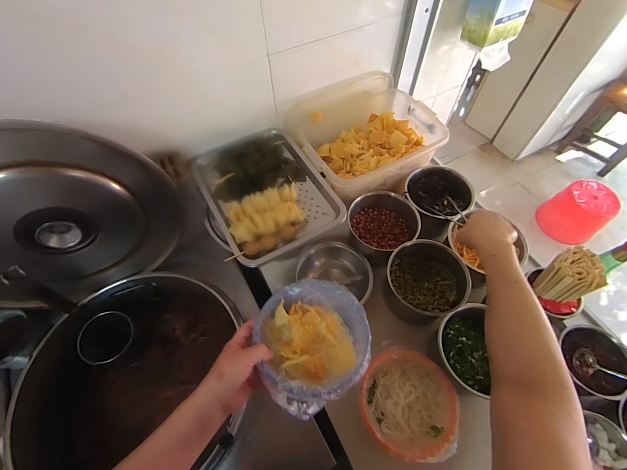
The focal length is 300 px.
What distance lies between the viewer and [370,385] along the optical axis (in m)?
0.63

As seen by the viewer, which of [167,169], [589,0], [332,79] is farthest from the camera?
[589,0]

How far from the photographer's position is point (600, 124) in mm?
2070

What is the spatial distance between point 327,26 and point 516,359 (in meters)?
0.75

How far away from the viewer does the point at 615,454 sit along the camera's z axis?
56.4cm

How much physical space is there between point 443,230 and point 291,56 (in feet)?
1.86

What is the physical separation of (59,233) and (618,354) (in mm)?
1161

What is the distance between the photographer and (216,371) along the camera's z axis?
0.42 m

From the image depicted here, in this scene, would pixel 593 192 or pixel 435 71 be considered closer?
pixel 435 71

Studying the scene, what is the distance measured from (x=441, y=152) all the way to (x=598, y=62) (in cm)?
98.6

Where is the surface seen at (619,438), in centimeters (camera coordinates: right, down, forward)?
(57.2, 38.1, 56.0)

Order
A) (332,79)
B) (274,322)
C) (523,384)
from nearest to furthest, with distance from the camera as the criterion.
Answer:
(523,384) → (274,322) → (332,79)

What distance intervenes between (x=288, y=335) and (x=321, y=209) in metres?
0.29

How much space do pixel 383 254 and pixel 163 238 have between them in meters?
0.56

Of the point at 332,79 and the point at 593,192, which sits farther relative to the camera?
the point at 593,192

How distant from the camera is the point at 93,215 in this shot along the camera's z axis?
0.61 meters

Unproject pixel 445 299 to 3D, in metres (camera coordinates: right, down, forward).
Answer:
(0.297, 0.145, 0.672)

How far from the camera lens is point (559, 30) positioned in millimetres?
1548

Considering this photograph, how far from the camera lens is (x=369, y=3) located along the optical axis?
27.39 inches

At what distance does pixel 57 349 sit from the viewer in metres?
0.69

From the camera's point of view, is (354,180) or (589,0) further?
(589,0)

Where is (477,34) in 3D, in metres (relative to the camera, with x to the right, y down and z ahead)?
(0.434, -0.530, 0.792)

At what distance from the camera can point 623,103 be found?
181.0 cm
